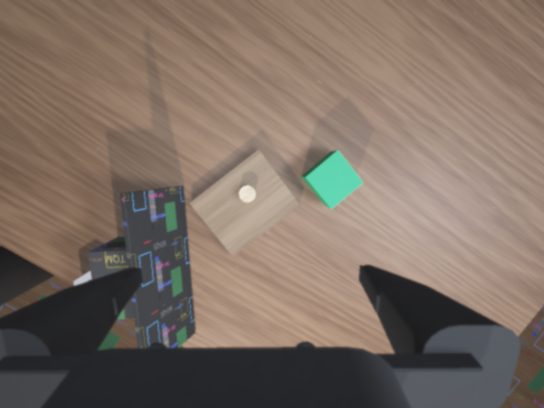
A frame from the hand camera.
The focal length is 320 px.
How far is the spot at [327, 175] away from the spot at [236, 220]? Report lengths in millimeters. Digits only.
107
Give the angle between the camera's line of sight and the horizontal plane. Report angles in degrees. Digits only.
82
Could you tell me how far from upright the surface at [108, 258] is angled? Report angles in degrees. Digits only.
90
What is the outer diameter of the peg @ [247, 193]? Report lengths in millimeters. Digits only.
17
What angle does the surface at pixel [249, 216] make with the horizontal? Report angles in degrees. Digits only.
0
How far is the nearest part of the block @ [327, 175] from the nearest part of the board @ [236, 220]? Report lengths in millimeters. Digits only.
19
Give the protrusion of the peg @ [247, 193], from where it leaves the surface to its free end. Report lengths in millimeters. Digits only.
9
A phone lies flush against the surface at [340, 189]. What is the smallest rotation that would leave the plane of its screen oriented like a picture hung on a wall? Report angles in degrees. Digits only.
90
